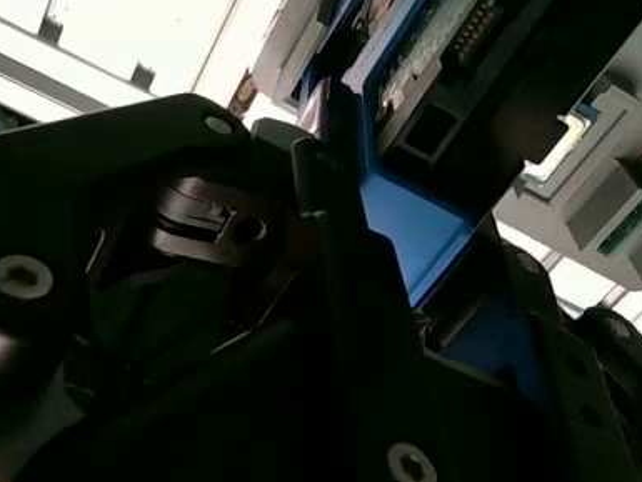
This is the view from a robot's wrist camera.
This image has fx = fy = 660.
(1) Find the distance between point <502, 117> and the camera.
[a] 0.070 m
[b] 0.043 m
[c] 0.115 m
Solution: [c]
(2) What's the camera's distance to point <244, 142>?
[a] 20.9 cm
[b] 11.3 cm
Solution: [b]
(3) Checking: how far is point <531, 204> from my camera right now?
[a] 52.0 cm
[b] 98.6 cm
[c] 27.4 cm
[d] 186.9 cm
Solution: [c]
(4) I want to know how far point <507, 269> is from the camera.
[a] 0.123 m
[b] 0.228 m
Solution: [a]
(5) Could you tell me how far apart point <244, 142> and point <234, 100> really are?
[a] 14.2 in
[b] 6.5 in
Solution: [b]
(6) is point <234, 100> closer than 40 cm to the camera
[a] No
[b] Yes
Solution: [b]
